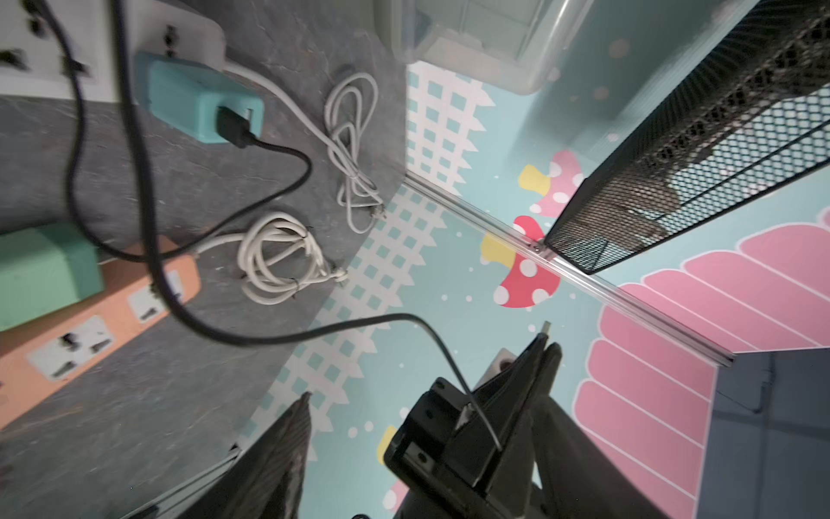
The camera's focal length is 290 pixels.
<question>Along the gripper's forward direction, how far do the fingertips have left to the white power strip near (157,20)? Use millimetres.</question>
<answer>About 116mm</answer>
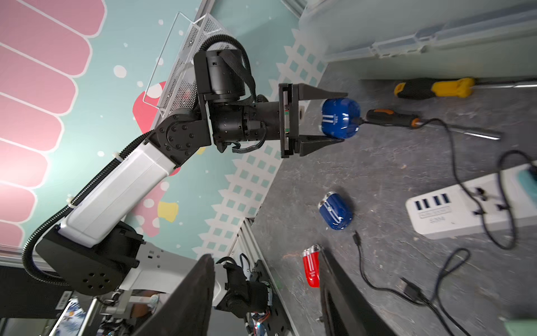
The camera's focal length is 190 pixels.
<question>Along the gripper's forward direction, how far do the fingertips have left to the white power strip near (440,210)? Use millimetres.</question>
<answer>About 132mm</answer>
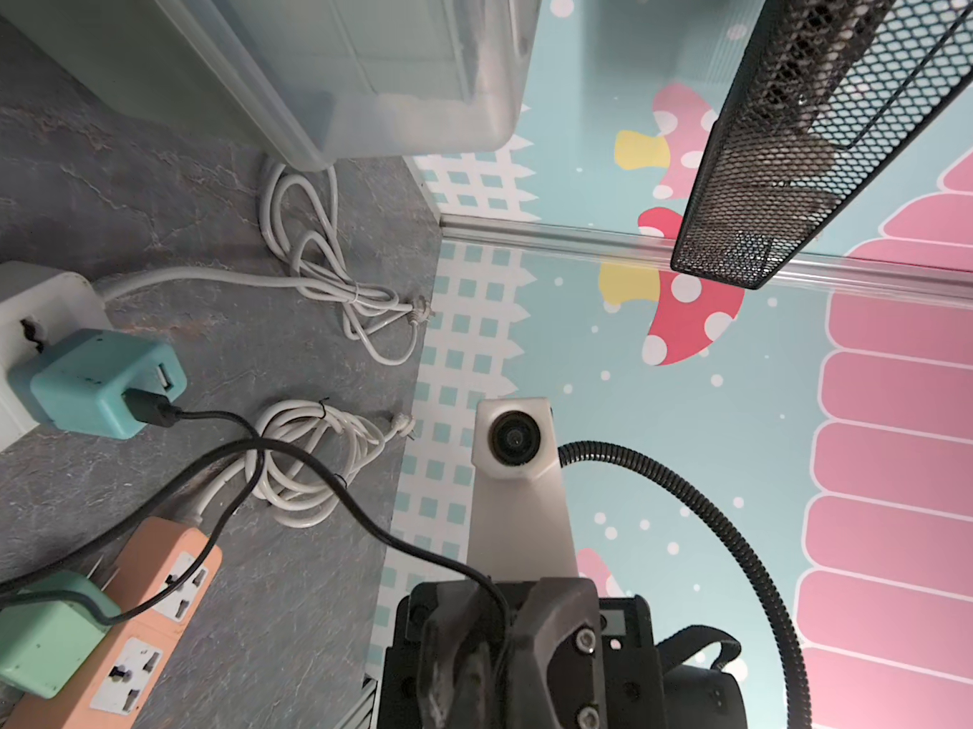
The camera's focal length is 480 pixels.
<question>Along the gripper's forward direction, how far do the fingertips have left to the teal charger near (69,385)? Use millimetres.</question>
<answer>About 113mm</answer>
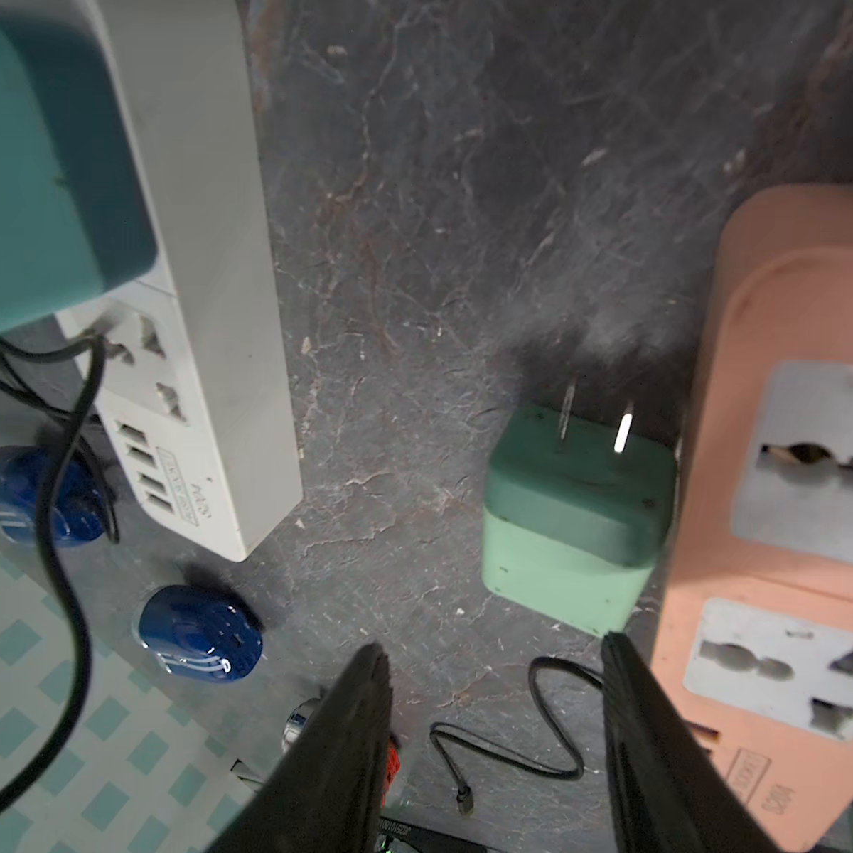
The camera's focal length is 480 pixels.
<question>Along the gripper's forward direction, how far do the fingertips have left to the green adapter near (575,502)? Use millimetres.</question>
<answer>About 21mm</answer>
